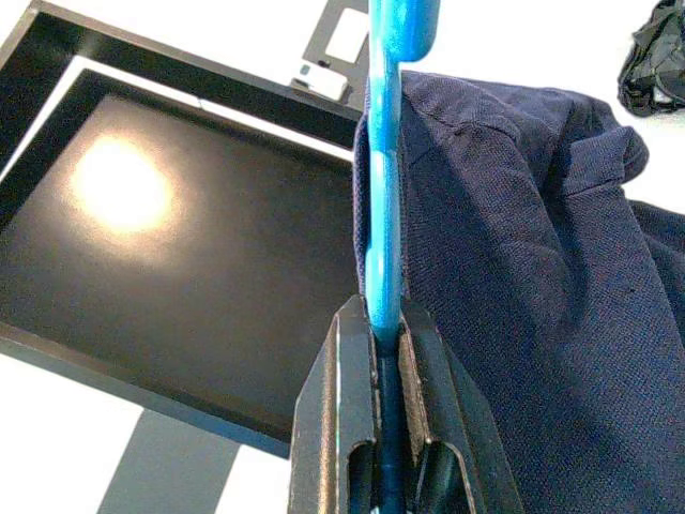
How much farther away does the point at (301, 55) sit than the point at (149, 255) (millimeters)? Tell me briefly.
Measured from the camera, the point at (301, 55) sits behind the point at (149, 255) by 213 millimetres.
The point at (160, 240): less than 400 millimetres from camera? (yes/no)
No
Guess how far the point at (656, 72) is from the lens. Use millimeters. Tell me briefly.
From the lens, the point at (656, 72) is about 950 millimetres away.
